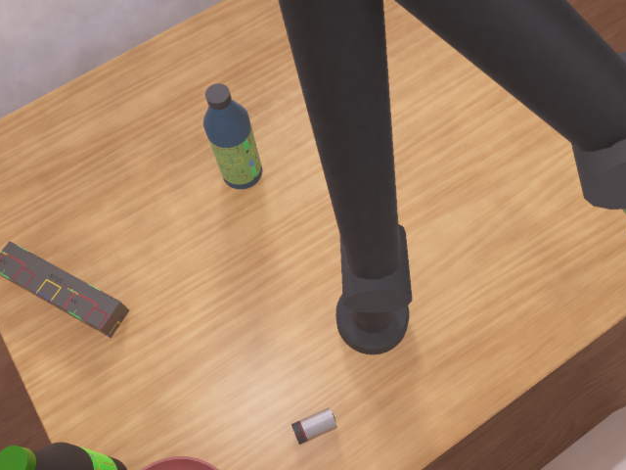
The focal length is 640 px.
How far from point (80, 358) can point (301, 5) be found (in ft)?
2.191

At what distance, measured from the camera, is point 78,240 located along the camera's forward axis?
916mm

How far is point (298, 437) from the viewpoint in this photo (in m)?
0.758

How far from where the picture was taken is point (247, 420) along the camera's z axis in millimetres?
794

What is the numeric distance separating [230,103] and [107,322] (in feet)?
1.046

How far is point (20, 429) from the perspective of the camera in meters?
1.571

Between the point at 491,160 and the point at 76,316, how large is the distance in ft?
1.997

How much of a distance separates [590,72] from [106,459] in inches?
24.98

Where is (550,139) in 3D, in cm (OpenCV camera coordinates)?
(34.6, -13.9, 93.7)

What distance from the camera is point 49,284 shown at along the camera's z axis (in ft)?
2.780

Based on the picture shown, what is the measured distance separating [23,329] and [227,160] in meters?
0.354

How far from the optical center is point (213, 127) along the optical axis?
81.0 centimetres

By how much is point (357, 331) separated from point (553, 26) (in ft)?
1.740

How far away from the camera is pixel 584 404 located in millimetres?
1509

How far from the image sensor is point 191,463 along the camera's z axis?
743 millimetres

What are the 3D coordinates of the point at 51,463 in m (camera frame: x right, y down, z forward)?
(-0.247, 0.215, 0.608)

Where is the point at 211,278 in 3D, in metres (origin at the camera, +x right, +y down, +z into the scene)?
(-0.138, 0.059, 0.878)

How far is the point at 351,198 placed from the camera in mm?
480
